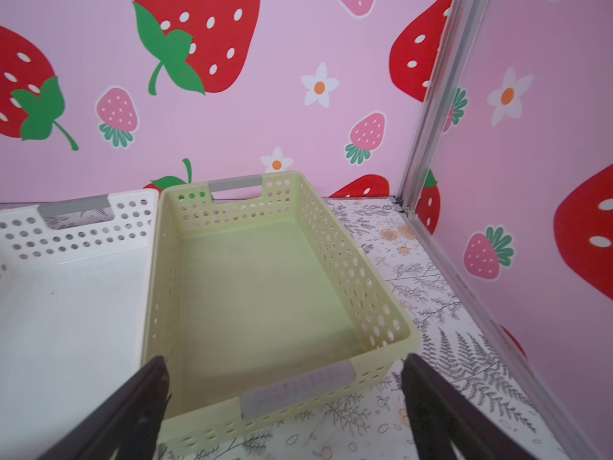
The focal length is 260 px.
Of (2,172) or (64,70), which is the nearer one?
(64,70)

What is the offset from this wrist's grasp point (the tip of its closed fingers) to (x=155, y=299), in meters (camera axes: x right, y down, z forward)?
(-0.125, 0.010, 0.124)

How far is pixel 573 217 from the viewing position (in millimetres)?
283

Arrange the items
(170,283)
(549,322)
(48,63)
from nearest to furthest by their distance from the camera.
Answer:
1. (170,283)
2. (549,322)
3. (48,63)

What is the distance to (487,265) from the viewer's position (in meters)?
0.393

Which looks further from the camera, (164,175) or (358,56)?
(164,175)

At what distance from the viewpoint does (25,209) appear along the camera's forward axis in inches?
11.94

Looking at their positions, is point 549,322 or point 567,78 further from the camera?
point 549,322

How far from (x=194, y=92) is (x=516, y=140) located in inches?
18.27

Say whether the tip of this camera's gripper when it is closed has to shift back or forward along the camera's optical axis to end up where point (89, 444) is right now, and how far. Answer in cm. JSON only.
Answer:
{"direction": "back", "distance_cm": 3.8}

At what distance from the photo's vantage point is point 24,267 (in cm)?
32.3

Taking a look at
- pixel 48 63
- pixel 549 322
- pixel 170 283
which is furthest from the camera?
pixel 48 63

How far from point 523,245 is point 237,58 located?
0.463m

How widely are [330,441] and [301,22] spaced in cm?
48.5

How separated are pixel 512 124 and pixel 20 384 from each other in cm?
59.9

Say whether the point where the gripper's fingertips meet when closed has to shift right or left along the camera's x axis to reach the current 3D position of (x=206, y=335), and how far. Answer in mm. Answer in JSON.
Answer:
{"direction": "left", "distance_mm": 101}

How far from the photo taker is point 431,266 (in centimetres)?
39.5

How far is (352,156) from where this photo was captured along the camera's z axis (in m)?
0.516

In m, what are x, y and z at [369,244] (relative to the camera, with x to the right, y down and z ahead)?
(0.099, 0.021, 0.420)

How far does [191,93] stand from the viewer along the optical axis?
1.348ft

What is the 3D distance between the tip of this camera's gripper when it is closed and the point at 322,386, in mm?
100

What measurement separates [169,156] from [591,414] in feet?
2.093

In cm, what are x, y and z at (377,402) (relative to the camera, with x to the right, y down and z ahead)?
(6.5, 15.0, 25.1)

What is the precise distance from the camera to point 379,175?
54.8 cm

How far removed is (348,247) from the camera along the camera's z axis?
0.974ft

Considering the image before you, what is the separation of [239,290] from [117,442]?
265mm

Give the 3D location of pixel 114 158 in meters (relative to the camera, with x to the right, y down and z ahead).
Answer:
(-0.359, -0.125, 0.450)
